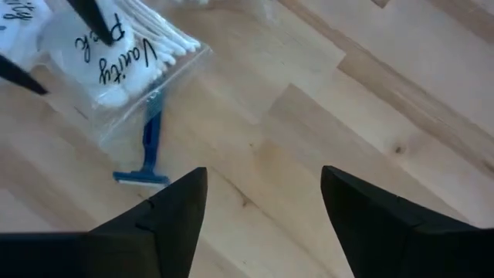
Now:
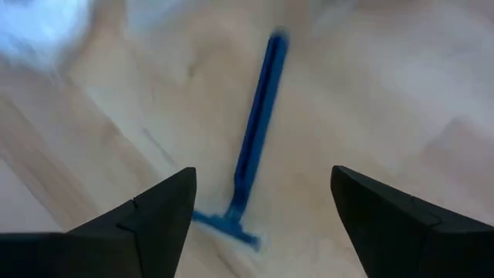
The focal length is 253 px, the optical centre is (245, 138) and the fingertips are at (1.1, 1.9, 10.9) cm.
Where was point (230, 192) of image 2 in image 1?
[143, 152]
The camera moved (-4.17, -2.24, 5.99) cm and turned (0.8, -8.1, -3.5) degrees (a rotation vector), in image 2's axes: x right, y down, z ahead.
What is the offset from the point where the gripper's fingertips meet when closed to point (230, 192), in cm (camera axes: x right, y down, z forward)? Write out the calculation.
In image 1: (143, 152)
Lens distortion: small
Without the rotation = (143, 152) rotated by (-0.8, 8.1, 3.5) degrees = (182, 150)
Shift in x = 182 − 230 = -48 px
Pixels from centre = 182 − 245 = -63 px
Depth = (focal length × move right − pixels from centre × move ahead) ÷ shift = (253 × (-4.17) − (-63) × 5.99) ÷ (-48) = (-1055.01 − (-377.37)) ÷ (-48) = -677.64 ÷ (-48) = 14.1 cm
Right of the camera = (x − centre x) × depth ÷ focal length = (230 − 245) × 14.1 ÷ 253 = -0.8 cm
Down from the camera = (y − centre y) × depth ÷ focal length = (192 − 138) × 14.1 ÷ 253 = 3.0 cm
Offset = (right, down, depth) − fingertips = (-0.8, 3.0, 14.1) − (1.1, 1.9, 10.9) = (-1.9, 1.1, 3.2) cm
Between the fingers? no
